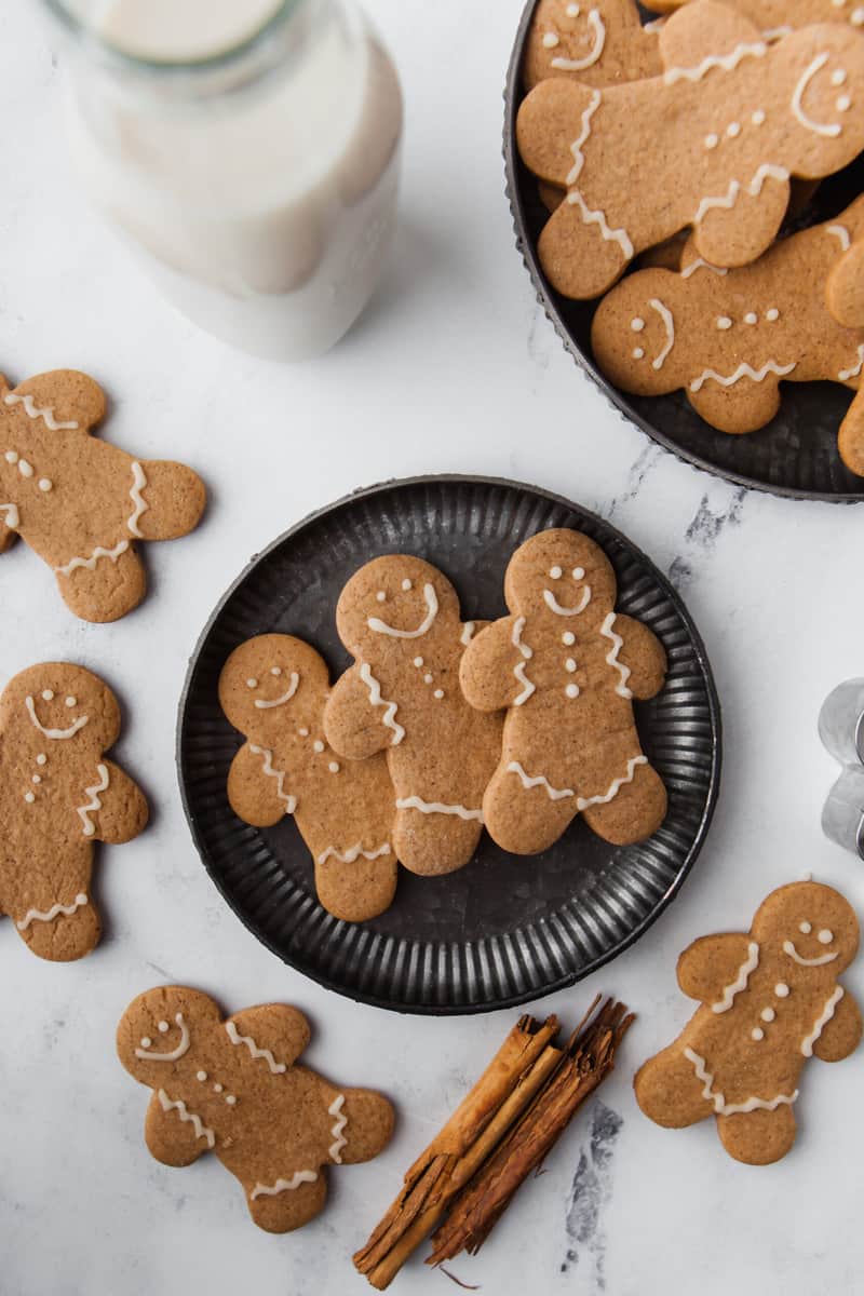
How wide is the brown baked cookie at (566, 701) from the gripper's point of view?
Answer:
53 mm
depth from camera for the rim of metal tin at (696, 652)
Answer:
451 mm
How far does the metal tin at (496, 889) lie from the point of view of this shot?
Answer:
464 mm
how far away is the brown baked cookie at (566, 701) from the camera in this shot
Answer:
448 mm
